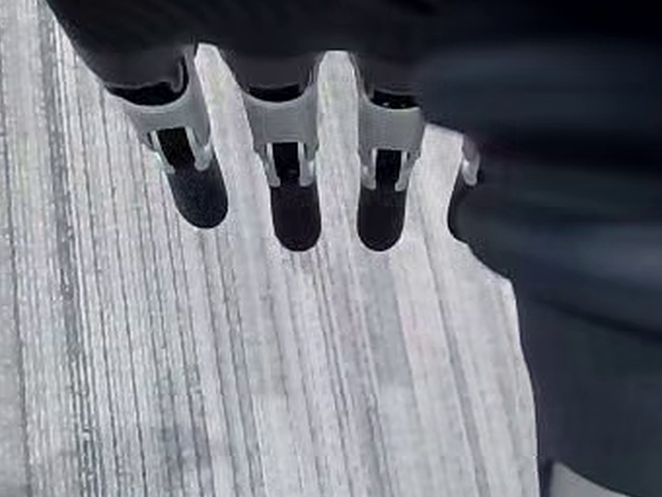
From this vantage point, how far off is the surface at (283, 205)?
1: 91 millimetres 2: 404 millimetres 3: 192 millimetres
3
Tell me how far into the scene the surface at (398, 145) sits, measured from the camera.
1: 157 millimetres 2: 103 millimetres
1
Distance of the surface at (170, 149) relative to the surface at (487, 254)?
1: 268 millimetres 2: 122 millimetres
2
